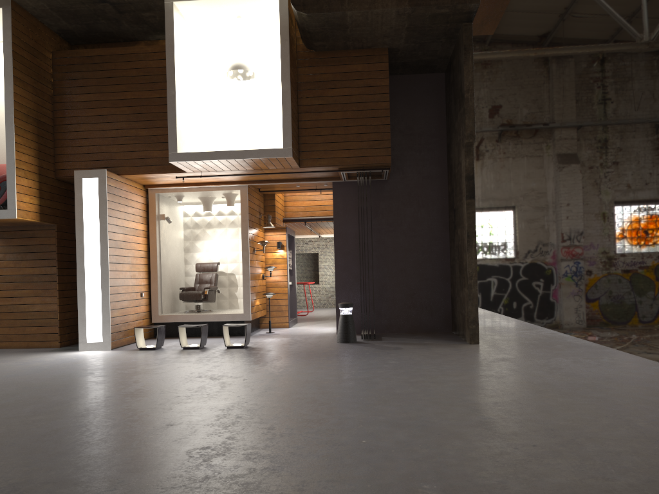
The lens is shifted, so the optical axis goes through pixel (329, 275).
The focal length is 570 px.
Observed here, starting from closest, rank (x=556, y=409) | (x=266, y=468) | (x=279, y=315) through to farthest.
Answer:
(x=266, y=468), (x=556, y=409), (x=279, y=315)

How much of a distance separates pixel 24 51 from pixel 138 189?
9.59 ft

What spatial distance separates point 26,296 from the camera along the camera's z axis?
10.3 metres

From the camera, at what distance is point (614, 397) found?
5.13m

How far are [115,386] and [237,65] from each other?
5.77 meters

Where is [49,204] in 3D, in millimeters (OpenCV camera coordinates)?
(-4943, -1257, 10053)

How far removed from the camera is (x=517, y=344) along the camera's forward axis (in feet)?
29.5

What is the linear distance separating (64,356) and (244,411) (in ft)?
17.8

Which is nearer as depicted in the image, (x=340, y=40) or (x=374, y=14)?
(x=374, y=14)

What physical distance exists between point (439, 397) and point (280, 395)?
1532 millimetres

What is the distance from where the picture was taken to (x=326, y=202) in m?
14.3

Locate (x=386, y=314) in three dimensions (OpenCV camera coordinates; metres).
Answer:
(1.12, 0.76, 11.24)

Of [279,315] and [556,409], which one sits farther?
[279,315]

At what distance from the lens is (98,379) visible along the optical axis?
685 cm

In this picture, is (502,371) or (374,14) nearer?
(502,371)

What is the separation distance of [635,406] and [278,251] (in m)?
9.18

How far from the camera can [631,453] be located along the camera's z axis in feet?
11.7

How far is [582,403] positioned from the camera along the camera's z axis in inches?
194

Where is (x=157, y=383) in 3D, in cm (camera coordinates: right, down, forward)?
(-196, 122, 648)

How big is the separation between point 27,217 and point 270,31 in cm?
532

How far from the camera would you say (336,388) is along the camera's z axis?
5893mm

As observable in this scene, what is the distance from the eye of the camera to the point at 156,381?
21.7 feet

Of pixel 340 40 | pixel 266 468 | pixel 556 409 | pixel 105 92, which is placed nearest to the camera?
pixel 266 468
